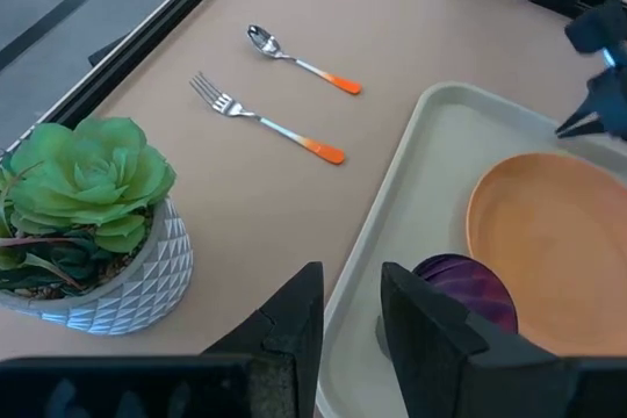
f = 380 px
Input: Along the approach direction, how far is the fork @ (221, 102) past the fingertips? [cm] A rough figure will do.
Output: 39 centimeters
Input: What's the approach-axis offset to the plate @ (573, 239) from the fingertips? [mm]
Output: 301 millimeters
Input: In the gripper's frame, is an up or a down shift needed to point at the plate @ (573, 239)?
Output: down
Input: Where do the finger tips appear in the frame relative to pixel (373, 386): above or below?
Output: above
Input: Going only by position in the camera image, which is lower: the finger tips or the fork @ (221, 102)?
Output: the finger tips
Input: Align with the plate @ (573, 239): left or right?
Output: right
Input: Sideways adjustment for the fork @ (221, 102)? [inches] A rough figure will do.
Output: left: 5 inches
